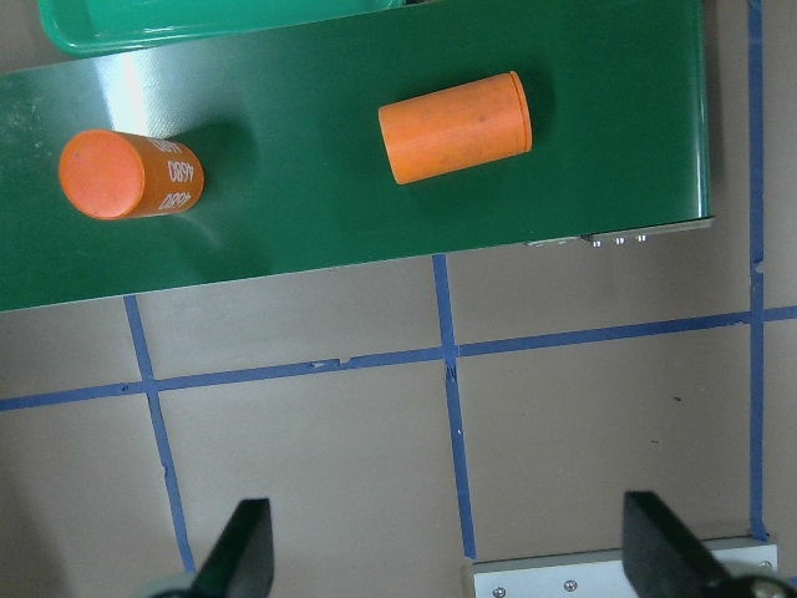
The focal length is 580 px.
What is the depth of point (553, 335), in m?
0.453
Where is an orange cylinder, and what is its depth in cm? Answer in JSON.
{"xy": [117, 175], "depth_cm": 29.3}
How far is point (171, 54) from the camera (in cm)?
35.4
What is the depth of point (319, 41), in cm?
35.0
